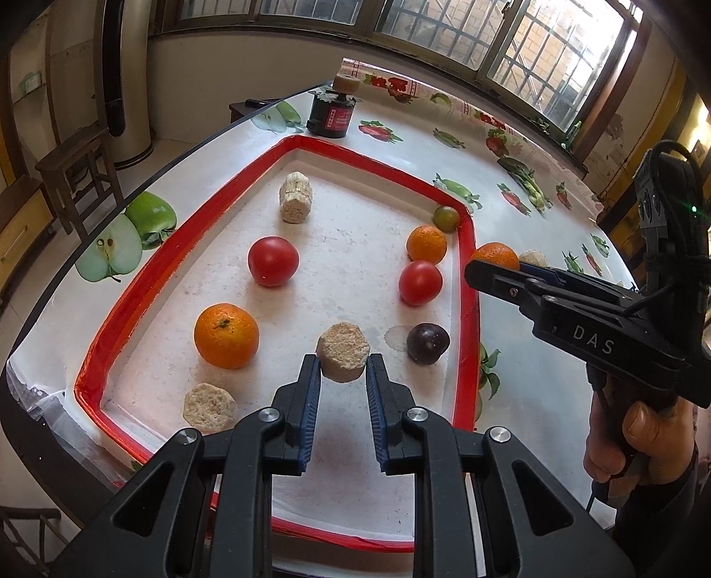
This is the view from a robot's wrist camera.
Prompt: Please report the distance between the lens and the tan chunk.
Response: The tan chunk is at a depth of 116 millimetres.

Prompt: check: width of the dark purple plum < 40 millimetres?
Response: yes

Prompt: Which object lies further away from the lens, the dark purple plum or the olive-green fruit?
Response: Checking the dark purple plum against the olive-green fruit, the farther from the camera turns out to be the olive-green fruit.

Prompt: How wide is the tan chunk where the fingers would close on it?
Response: The estimated width of the tan chunk is 23 millimetres.

